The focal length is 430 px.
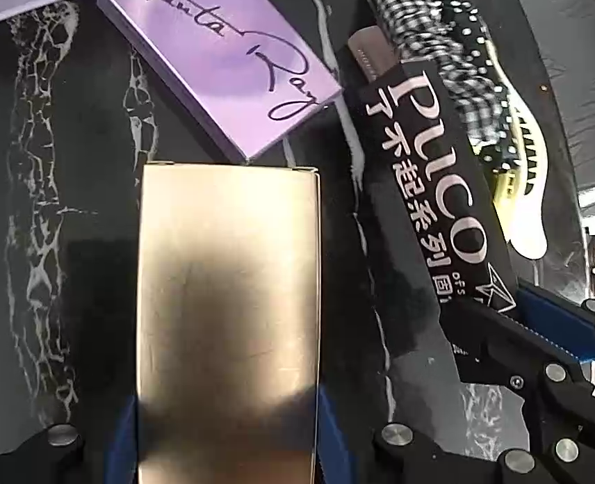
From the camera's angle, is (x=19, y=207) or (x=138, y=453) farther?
(x=19, y=207)

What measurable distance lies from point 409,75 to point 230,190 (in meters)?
0.075

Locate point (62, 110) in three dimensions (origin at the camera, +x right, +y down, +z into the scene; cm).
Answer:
(-8.1, -4.7, 12.9)

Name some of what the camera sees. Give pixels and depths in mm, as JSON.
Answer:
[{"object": "black box", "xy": [434, 188], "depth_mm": 138}, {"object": "purple box", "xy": [218, 47], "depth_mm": 137}, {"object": "gold box", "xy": [229, 356], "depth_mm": 95}]

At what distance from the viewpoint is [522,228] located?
0.195 metres

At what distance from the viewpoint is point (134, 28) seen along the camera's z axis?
0.416ft

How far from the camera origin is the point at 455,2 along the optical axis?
0.565ft

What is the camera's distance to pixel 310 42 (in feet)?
0.557

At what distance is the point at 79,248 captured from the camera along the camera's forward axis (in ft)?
0.424

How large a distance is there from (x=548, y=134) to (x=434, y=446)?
0.770 ft

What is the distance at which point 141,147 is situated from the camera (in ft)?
0.458

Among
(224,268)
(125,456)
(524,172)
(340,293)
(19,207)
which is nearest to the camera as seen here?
(125,456)

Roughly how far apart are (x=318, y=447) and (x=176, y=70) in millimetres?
123

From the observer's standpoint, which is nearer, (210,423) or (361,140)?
(210,423)

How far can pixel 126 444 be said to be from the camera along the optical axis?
3.05 inches

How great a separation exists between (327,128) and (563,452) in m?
0.141

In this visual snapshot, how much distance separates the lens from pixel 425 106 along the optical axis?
13.1 cm

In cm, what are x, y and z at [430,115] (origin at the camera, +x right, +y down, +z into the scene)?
(4.5, -4.1, 13.1)
